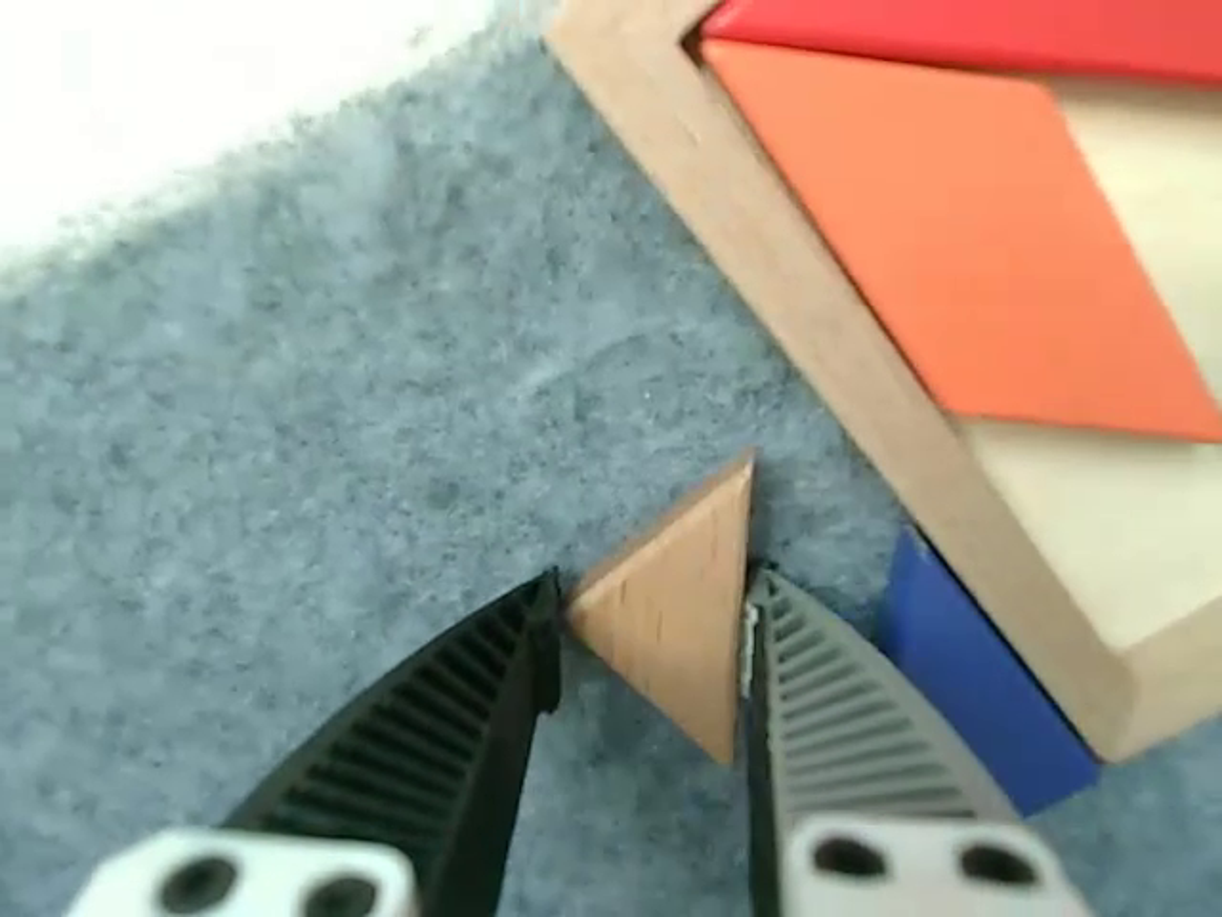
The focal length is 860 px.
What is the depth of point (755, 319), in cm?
10.6
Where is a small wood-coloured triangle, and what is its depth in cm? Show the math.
Location: (673, 598)
Opposite edges: (568, 594), (742, 607)
Apparent span = sqrt((742 - 568)**2 + (607 - 594)**2) = 174 px
Real span ~ 2.3 cm
Distance = focal length * real span / apparent span = 860 * 2.3 / 174 = 11.4 cm
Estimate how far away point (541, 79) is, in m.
0.10
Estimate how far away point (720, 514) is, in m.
0.11
